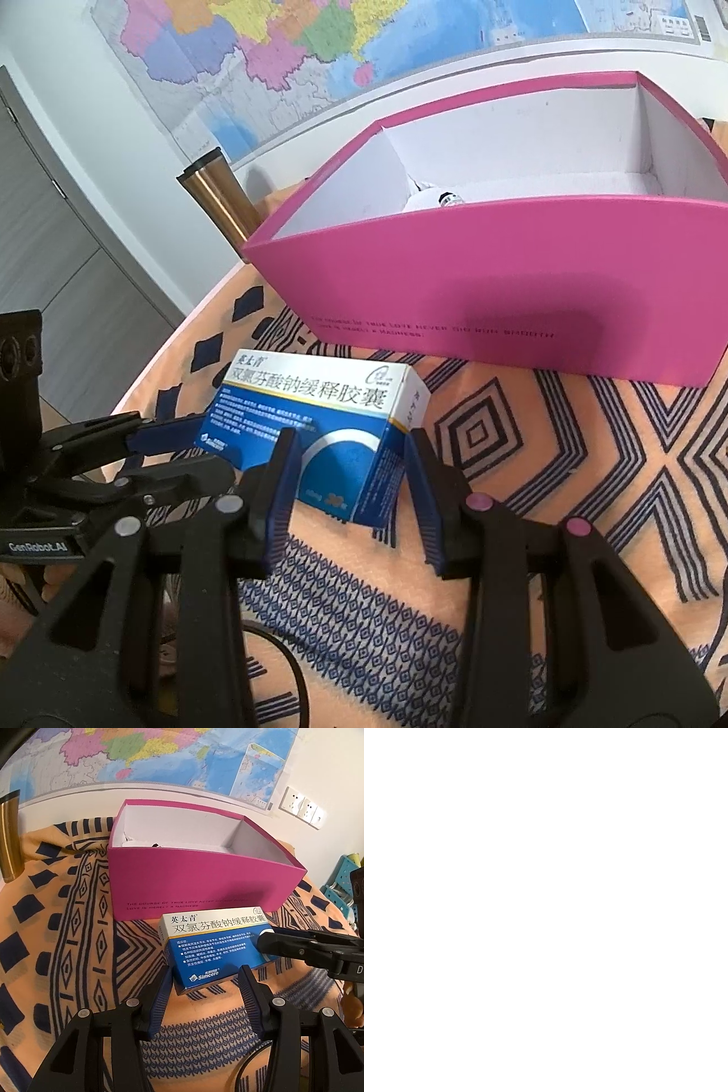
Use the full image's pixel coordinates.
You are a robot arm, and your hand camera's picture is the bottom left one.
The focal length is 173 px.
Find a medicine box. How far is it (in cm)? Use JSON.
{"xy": [215, 949], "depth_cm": 13.0}
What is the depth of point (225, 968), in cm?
12.5
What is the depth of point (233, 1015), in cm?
16.7
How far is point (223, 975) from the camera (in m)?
0.12
